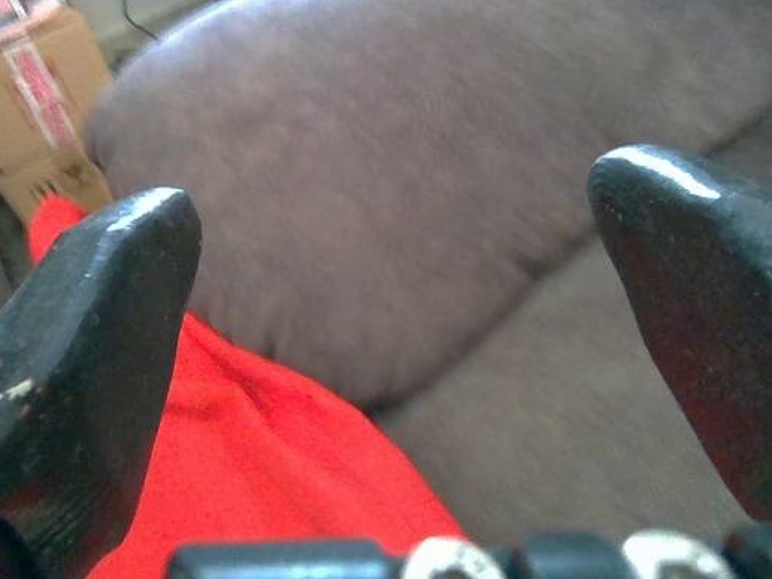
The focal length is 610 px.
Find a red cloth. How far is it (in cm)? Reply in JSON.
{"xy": [262, 455], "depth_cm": 26.7}
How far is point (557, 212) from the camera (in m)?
0.342
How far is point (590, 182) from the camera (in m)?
0.102
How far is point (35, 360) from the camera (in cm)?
5.8
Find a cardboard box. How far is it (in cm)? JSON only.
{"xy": [23, 94], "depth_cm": 94.1}
